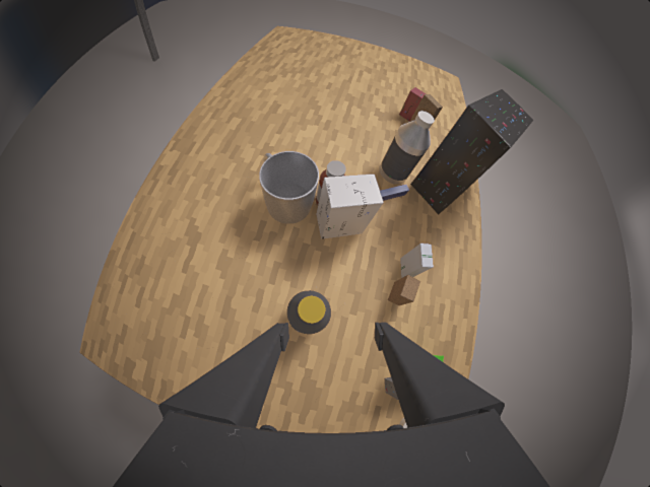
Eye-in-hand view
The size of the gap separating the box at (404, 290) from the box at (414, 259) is 1.3 cm.
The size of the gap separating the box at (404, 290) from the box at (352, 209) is 10.6 cm.
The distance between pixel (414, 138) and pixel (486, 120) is 13.2 cm.
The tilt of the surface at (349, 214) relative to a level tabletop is 90°.
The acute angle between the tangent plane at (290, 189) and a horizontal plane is 2°.
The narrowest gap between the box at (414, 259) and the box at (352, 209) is 8.5 cm.
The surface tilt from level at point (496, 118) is 0°.
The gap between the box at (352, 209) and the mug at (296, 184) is 0.9 cm.
